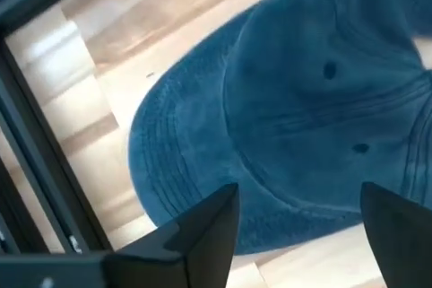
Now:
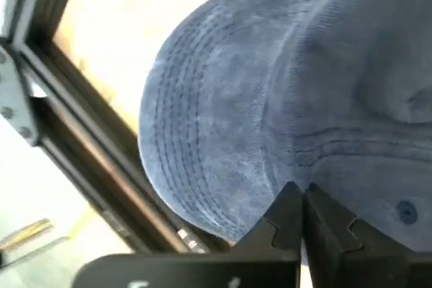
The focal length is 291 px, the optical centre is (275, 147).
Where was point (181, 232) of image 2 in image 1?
[76, 240]
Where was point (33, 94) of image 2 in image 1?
out of view
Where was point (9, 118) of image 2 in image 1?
out of view
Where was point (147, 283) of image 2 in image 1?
on the gripper
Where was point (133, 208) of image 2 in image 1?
[31, 210]
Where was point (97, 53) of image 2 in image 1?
[52, 66]
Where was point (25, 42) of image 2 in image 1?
out of view
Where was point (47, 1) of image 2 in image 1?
[22, 15]
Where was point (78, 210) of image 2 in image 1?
out of view
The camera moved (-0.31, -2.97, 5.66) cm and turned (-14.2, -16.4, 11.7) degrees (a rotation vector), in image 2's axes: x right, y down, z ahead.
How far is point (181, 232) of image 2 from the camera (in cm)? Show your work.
In image 1: (76, 240)
Lens distortion: small
Without the rotation = (76, 240) rotated by (14.2, 16.4, -11.7) degrees = (199, 182)
Parallax in y = 182 - 232 = -50 px
Pixels from centre = 182 - 147 = 35 px
Depth = (focal length · move down - pixels from centre · move ahead) / parallax = (291 · (-2.97) - 35 · 5.66) / (-50) = (-864.27 - 198.1) / (-50) = -1062.37 / (-50) = 21.2 cm
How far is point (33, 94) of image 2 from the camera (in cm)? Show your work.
In image 1: out of view, so can't triangulate
Estimated depth ≈ 20.6 cm
